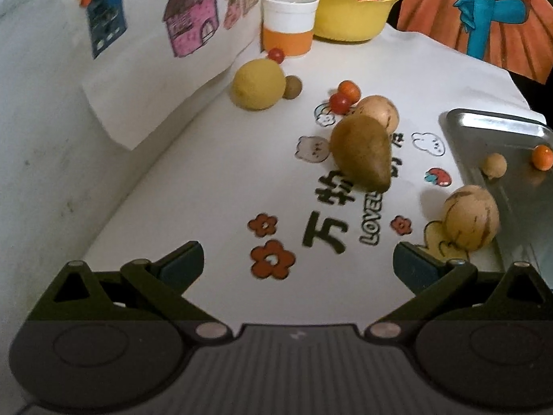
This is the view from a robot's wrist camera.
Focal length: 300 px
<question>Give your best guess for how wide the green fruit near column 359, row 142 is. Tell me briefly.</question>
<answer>Around 4.9 centimetres across.</answer>
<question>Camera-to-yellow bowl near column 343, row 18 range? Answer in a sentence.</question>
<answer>The yellow bowl near column 343, row 18 sits about 44.2 centimetres away.</answer>
